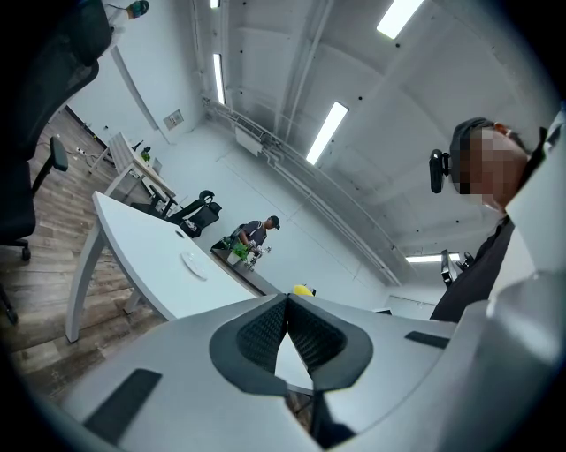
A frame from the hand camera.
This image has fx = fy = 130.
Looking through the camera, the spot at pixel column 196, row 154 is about 3.210 meters away.
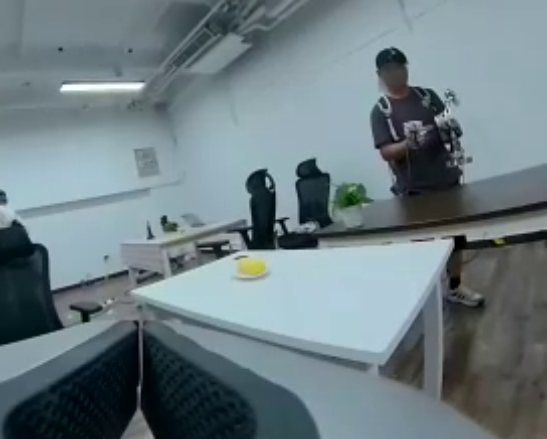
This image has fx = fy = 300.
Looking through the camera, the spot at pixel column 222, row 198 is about 5.090 meters away.
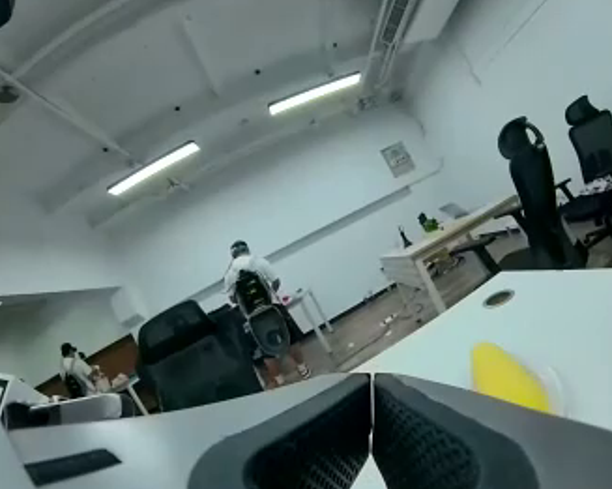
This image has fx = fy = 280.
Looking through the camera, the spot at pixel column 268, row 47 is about 3.039 meters away.
